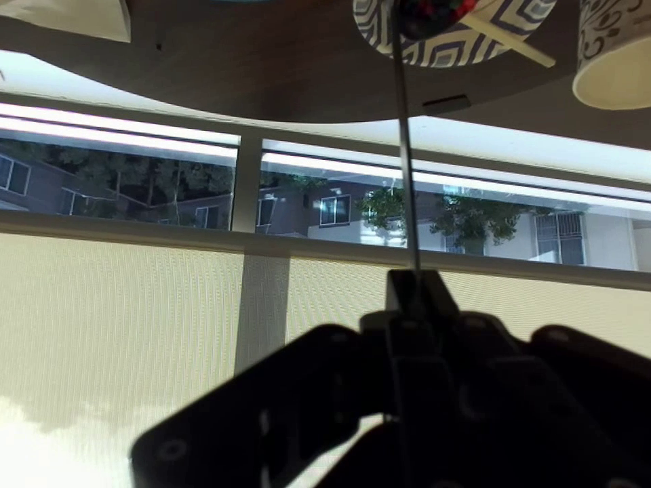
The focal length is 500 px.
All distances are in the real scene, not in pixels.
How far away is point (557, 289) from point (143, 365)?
0.808 meters

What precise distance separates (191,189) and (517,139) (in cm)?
69.8

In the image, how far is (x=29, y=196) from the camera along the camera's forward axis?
1.006 meters

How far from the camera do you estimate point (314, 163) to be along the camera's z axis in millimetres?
1126

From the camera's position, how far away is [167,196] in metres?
1.056

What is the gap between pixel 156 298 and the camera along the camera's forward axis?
844 mm

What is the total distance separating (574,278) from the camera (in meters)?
1.031

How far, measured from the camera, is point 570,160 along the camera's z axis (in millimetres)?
1122

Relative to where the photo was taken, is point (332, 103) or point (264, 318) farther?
point (264, 318)

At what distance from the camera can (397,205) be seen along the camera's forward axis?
1.165 meters

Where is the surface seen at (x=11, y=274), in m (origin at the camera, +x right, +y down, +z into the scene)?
(-0.512, 0.050, 0.807)

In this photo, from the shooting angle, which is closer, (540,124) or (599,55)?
(599,55)

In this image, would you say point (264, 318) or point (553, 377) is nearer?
point (553, 377)

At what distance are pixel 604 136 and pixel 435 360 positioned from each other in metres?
1.107

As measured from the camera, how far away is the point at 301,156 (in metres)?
1.107

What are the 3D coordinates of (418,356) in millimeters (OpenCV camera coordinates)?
(20, 24, 107)

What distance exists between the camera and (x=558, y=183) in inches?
46.89

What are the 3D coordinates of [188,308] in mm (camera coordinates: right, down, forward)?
(-235, 111, 850)

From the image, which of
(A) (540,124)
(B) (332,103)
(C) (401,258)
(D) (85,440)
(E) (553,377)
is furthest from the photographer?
(A) (540,124)

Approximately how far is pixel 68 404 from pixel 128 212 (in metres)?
0.392

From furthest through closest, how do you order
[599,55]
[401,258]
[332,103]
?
[401,258] > [332,103] > [599,55]

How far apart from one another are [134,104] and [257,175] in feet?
0.894

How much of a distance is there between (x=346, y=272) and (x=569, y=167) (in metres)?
0.620
